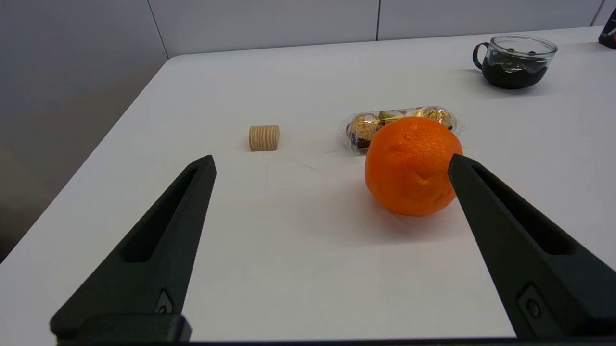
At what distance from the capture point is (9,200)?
2.671 ft

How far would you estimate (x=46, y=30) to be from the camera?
0.55 metres

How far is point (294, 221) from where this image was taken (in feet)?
0.87

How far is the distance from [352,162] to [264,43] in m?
0.38

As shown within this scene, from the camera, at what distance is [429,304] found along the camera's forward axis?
0.20 m

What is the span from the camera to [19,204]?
0.83m

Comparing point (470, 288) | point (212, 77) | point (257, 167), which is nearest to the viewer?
point (470, 288)

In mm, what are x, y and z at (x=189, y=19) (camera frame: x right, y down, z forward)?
(-220, -281, 549)

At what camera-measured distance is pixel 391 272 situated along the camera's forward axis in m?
0.22

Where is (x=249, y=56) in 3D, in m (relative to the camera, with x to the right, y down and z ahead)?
(-0.114, -0.217, 0.559)

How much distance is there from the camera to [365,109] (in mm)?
397

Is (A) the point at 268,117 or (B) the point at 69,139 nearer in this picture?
(A) the point at 268,117

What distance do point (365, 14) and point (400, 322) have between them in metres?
0.53

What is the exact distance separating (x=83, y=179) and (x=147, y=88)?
21.5 cm

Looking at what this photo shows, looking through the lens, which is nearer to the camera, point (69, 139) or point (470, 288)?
point (470, 288)

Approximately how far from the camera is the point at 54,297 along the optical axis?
22.3 cm

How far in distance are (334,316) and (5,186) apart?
38.84 inches

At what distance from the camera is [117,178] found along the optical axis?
0.32 m

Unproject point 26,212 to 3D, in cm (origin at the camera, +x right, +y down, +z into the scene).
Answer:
(-78.8, 9.6, 84.7)

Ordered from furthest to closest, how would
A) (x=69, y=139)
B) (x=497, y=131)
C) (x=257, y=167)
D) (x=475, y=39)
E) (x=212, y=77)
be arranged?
(x=69, y=139), (x=475, y=39), (x=212, y=77), (x=497, y=131), (x=257, y=167)

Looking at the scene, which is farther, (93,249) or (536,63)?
(536,63)

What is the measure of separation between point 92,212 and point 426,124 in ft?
0.99

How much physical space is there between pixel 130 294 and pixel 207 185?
5.0cm
